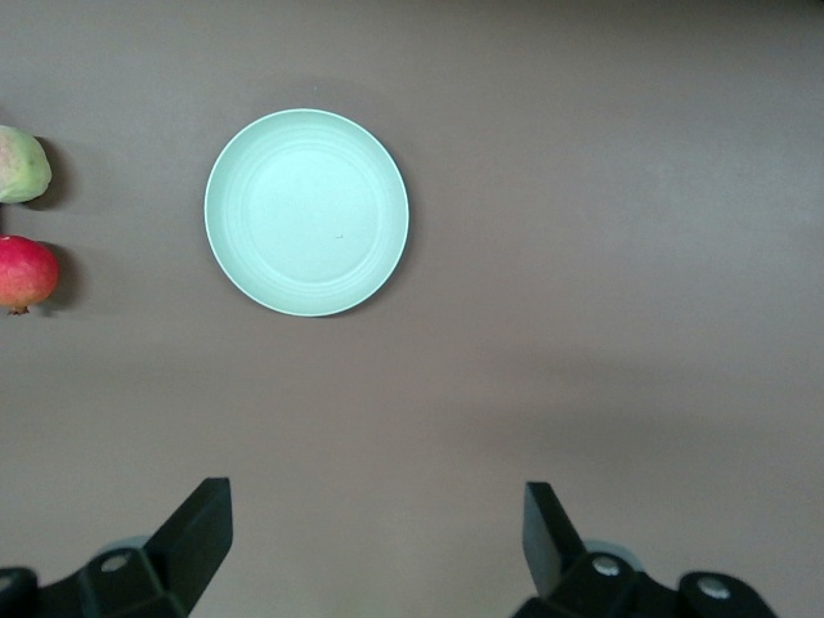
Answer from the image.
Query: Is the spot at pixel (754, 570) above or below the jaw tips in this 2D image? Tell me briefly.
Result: In the 2D image, the spot at pixel (754, 570) is below the jaw tips.
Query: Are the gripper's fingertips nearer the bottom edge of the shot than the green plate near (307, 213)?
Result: Yes.
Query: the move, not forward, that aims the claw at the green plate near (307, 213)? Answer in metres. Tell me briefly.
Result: 0.108 m to the left and 0.123 m up should do it.
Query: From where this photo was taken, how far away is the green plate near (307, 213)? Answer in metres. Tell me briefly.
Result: The depth is 0.565 m.
